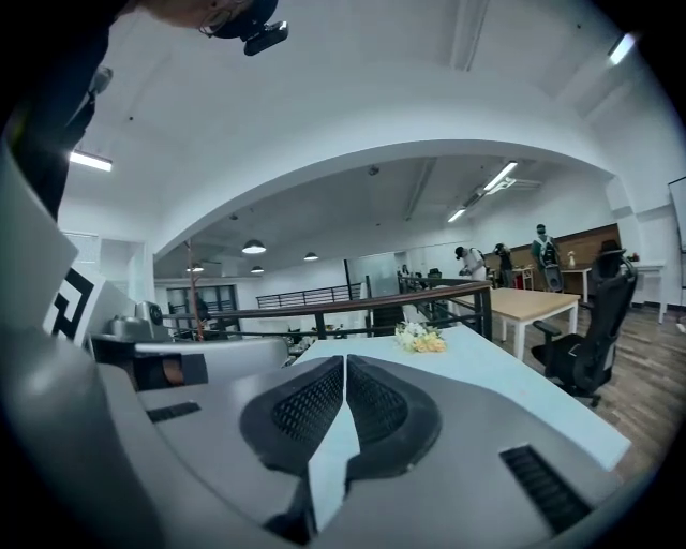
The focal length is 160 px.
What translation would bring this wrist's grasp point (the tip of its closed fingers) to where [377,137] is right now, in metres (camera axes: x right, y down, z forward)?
(0.279, -1.198, 0.979)

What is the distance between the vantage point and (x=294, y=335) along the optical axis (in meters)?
1.341

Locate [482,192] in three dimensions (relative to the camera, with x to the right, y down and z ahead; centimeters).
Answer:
(343.6, -208.3, 303.4)

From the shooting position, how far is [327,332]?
124.9 cm

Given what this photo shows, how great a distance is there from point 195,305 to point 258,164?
1507mm

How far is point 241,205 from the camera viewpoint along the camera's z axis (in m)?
1.565

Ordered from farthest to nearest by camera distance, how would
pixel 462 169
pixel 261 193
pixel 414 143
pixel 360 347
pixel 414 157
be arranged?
pixel 462 169, pixel 261 193, pixel 414 157, pixel 414 143, pixel 360 347

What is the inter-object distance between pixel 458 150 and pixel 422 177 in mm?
2849

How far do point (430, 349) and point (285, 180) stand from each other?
5.614ft

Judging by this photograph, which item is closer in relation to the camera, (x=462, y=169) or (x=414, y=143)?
(x=414, y=143)

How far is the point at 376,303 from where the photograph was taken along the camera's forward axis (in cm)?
112.8

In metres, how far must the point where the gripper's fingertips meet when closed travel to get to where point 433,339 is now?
0.746

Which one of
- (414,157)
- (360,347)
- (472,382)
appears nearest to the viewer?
(472,382)

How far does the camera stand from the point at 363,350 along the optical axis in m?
0.855

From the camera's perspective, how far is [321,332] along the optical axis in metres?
1.247

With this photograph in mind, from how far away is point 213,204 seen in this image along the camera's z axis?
1.523 meters

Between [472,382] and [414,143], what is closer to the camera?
[472,382]

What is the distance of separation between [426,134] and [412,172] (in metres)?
2.923

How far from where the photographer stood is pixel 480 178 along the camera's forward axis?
3261 millimetres

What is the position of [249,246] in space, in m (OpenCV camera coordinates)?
(-2.139, -0.669, 3.283)

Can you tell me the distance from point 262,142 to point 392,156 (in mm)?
1451

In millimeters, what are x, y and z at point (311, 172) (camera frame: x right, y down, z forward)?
(-301, -934, 1293)

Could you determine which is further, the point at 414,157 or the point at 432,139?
the point at 414,157

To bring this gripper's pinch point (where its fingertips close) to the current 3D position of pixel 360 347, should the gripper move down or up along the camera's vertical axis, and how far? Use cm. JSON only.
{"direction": "down", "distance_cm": 36.2}

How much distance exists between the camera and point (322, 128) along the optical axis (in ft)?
3.999

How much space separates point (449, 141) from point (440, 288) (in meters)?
1.213

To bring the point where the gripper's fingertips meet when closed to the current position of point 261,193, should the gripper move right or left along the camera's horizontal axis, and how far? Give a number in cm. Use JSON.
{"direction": "left", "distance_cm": 85.7}
